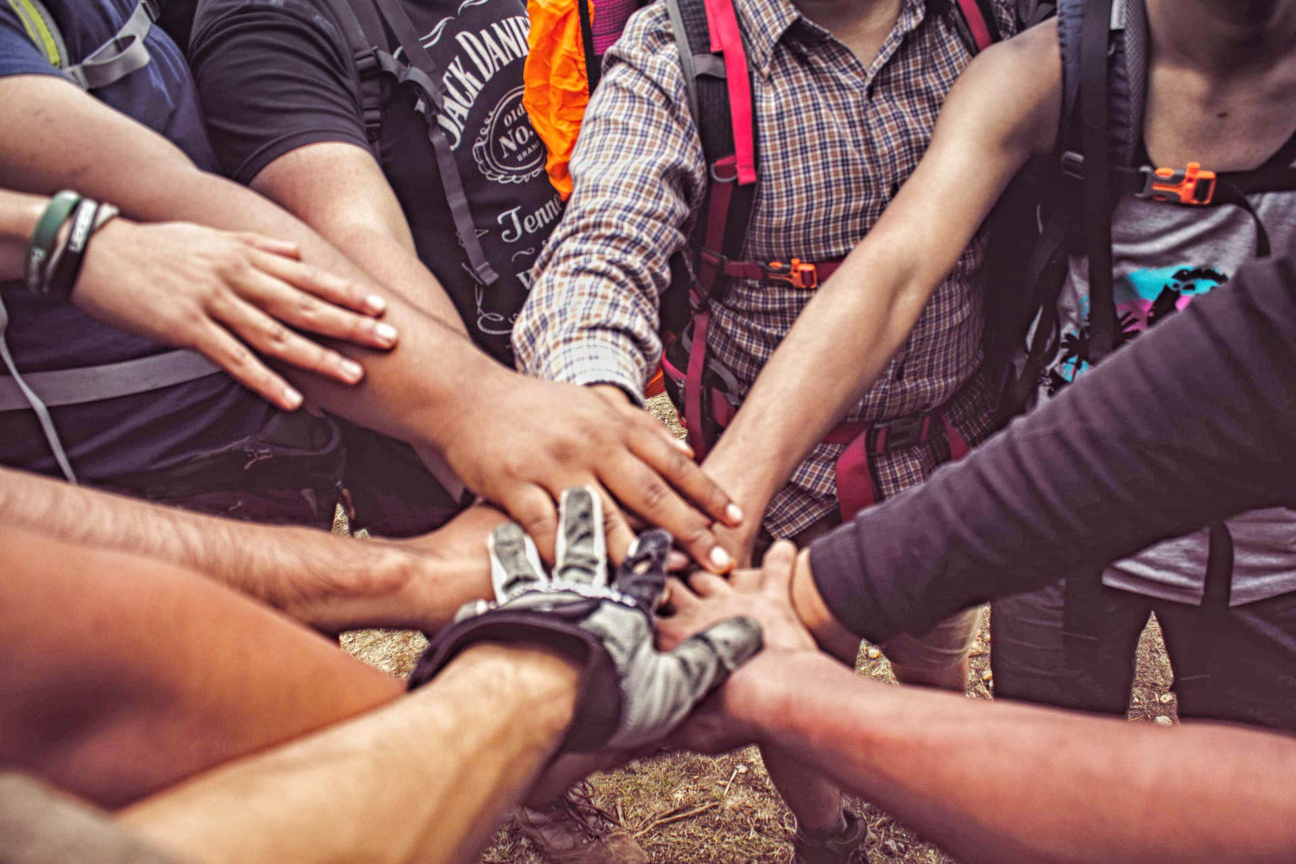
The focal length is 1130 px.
Q1. I'm trying to figure out if the spot at (131, 659) or the green bracelet is closer to the camera. Which?
A1. the spot at (131, 659)

Q2. I'm trying to figure out if the spot at (333, 85) or the black wristband seen at (73, 253) is closer to the camera. Which?
A2. the black wristband seen at (73, 253)

Q3. I'm trying to figure out if the spot at (146, 318) or the spot at (1261, 470) is closer to the camera. Which?
A3. the spot at (1261, 470)

